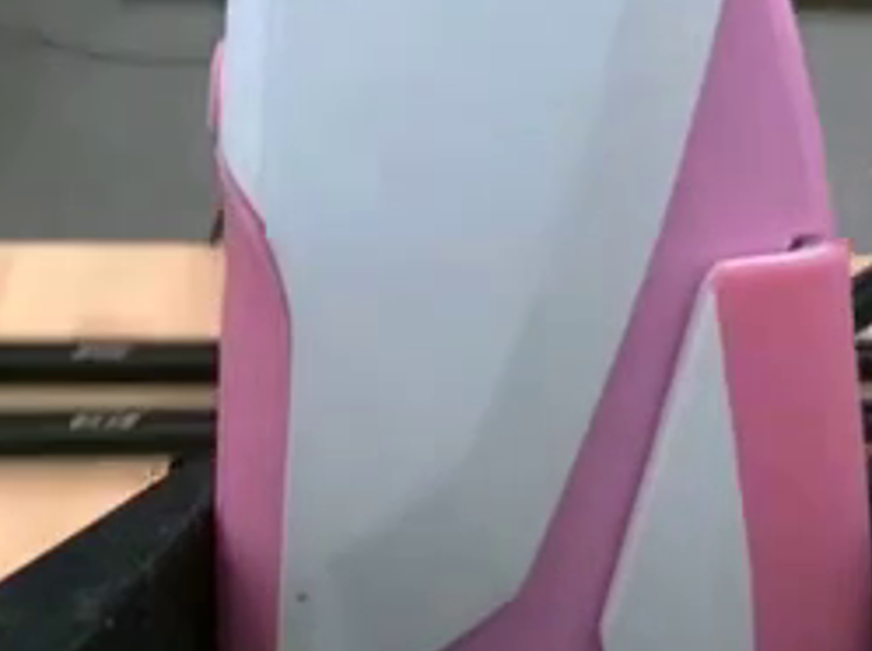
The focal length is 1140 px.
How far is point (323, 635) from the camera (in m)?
0.087
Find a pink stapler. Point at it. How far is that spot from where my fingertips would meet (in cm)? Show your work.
Where the fingertips would meet: at (549, 517), depth: about 11.0 cm
Pink stapler: at (548, 505), depth: about 8.5 cm
Ahead = object depth - fingertip depth = 8.5 - 11.0 = -2.5 cm
Right of the fingertips: about -0.2 cm
Down from the fingertips: about -0.5 cm
Straight-line distance = sqrt(ahead^2 + right^2 + down^2) = sqrt((-2.5)^2 + (-0.2)^2 + (-0.5)^2) = 2.6 cm
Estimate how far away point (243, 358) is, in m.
0.087
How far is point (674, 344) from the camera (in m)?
0.084
